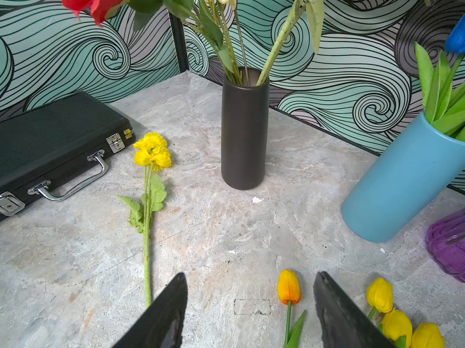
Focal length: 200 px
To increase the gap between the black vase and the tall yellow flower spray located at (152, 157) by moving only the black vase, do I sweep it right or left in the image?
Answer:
right
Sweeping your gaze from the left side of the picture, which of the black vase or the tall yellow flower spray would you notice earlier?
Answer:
the tall yellow flower spray
